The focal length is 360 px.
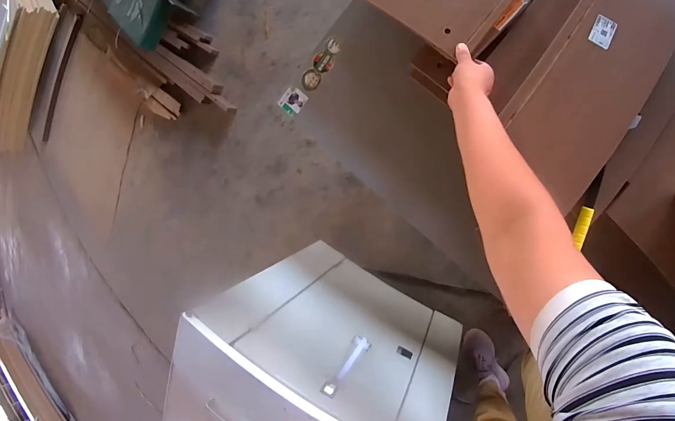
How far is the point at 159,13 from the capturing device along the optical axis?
120.4 centimetres

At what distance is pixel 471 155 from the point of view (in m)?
0.410

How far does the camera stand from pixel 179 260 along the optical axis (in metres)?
1.568

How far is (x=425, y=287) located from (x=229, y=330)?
759mm

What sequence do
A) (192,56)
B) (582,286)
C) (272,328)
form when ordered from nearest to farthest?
1. (582,286)
2. (272,328)
3. (192,56)

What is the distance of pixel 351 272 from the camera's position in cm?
108.9

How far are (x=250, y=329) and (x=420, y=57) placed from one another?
64.4 cm

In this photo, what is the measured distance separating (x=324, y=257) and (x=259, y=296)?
31.6 cm

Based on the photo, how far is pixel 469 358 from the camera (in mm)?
1060

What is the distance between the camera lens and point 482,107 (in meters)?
0.422

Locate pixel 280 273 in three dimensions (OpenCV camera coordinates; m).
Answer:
(-0.149, 0.164, 0.914)

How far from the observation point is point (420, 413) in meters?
0.633

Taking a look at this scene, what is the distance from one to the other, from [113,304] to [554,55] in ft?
8.093

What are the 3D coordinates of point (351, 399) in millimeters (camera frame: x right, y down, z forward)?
(18, 367, 624)

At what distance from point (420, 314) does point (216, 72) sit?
1186 mm

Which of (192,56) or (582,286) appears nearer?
(582,286)

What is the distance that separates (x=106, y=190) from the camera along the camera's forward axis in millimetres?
1783

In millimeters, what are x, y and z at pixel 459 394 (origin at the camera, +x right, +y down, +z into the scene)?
(427, 696, 1147)

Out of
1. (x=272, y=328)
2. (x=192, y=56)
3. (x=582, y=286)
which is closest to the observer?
(x=582, y=286)

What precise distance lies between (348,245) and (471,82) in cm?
86.0

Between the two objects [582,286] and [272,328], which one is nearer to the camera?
[582,286]

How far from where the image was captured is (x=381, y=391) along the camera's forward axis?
2.203ft
